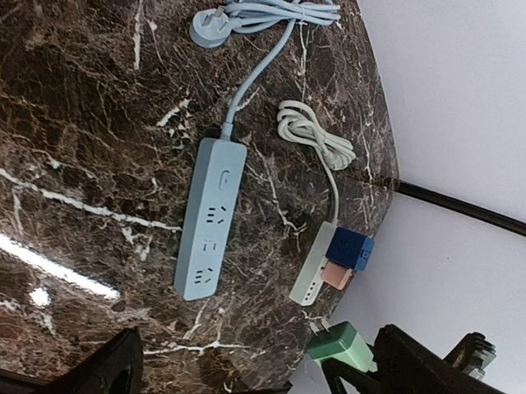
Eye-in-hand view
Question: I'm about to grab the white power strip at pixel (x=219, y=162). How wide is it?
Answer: 48 mm, roughly.

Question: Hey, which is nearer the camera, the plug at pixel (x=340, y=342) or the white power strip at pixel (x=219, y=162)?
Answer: The nearer one is the plug.

